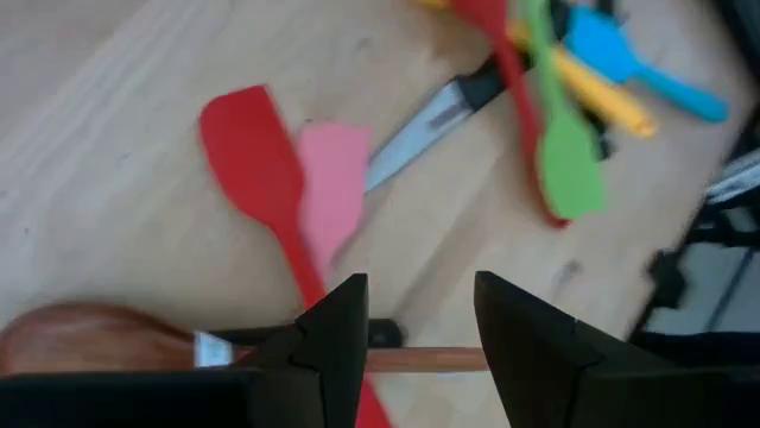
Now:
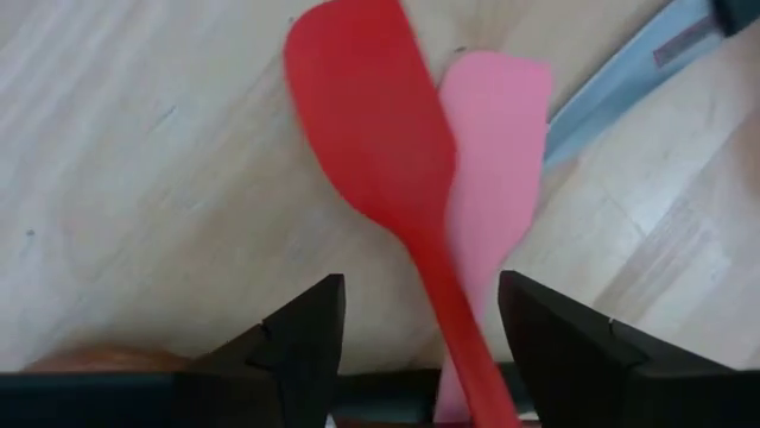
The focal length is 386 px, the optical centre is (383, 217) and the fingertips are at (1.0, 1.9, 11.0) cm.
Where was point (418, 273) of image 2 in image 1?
[282, 249]
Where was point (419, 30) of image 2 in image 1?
[281, 108]
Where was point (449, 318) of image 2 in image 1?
[303, 277]
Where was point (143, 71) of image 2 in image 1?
[110, 133]
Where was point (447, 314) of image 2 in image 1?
[301, 275]
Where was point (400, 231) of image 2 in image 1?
[271, 224]
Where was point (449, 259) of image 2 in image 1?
[303, 242]
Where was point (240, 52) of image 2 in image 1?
[171, 122]
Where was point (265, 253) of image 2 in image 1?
[186, 242]
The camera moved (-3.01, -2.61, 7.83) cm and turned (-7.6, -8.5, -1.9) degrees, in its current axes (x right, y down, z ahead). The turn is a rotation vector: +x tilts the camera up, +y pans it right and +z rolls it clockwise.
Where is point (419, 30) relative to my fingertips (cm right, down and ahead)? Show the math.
Same point in image 1: (281, 108)
Lens distortion: small
Without the rotation = (281, 108) rotated by (7.6, 8.5, 1.9) degrees = (342, 52)
Disparity in x = 342 - 419 = -77 px
Pixels from centre = 342 - 383 = -41 px
Depth = (focal length * move right - pixels from centre * move ahead) / disparity = (386 * (-3.01) - (-41) * 7.83) / (-77) = (-1161.86 - (-321.03)) / (-77) = -840.83 / (-77) = 10.9 cm
Right of the camera = (x - centre x) * depth / focal length = (419 - 383) * 10.9 / 386 = 1.0 cm
Down from the camera = (y - centre y) * depth / focal length = (30 - 217) * 10.9 / 386 = -5.3 cm
From the fingertips = (right, down, depth) - fingertips = (1.0, -5.3, 10.9) - (1.0, 1.9, 11.0) = (0.0, -7.2, -0.1) cm
Between the fingers? no
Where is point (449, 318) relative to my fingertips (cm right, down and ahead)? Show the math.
Same point in image 1: (303, 277)
Lens distortion: small
Without the rotation = (303, 277) rotated by (7.6, 8.5, 1.9) degrees = (361, 223)
Disparity in y = 223 - 318 = -95 px
Pixels from centre = 223 - 217 = 6 px
Depth = (focal length * move down - pixels from centre * move ahead) / disparity = (386 * (-2.61) - 6 * 7.83) / (-95) = (-1007.46 - 46.98) / (-95) = -1054.44 / (-95) = 11.1 cm
Right of the camera = (x - centre x) * depth / focal length = (449 - 383) * 11.1 / 386 = 1.9 cm
Down from the camera = (y - centre y) * depth / focal length = (318 - 217) * 11.1 / 386 = 2.9 cm
From the fingertips = (right, down, depth) - fingertips = (1.9, 2.9, 11.1) - (1.0, 1.9, 11.0) = (0.9, 1.0, 0.1) cm
Between the fingers? maybe
